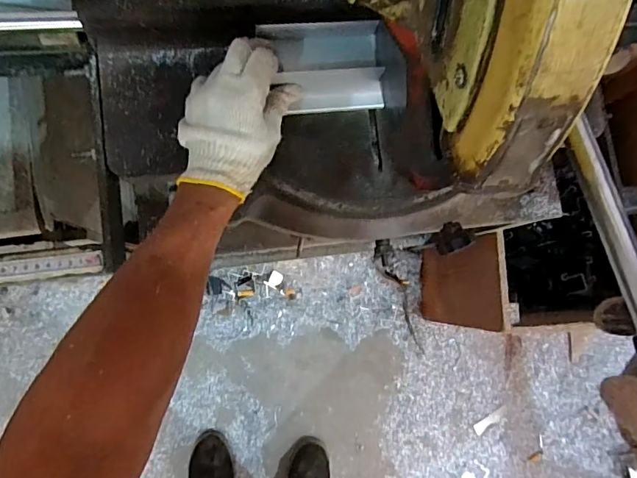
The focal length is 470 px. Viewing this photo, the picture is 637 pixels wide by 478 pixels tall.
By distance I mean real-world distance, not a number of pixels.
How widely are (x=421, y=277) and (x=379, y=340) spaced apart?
0.629ft

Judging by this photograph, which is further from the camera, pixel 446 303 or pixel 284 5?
pixel 446 303

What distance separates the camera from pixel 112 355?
0.955 ft

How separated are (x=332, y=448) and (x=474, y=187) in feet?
3.393

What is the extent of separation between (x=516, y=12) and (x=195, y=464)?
1.126 m

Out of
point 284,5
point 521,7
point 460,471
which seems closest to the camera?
point 521,7

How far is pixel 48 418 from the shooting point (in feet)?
0.834

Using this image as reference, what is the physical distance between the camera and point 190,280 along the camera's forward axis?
0.358 meters

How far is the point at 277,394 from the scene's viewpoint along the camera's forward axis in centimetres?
115.4

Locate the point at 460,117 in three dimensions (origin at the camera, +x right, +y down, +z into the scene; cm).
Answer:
(7.8, -6.7, 26.0)

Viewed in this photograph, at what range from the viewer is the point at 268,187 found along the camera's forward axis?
1.617 feet

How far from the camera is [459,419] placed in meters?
1.204

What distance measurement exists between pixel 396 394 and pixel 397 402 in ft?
0.066

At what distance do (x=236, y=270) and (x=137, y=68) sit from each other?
67.9cm

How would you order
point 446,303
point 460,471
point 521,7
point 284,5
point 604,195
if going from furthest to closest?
point 460,471
point 446,303
point 284,5
point 604,195
point 521,7

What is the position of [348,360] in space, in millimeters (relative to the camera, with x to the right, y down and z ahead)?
(75, 305, 1179)

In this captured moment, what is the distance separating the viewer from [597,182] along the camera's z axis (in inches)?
10.49

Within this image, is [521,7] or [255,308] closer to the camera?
[521,7]

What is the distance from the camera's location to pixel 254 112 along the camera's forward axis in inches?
16.36

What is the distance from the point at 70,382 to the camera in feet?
0.887

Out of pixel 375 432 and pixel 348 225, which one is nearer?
pixel 348 225

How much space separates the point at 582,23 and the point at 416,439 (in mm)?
1163

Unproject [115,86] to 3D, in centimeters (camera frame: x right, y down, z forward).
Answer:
(-20.9, -15.7, 48.4)
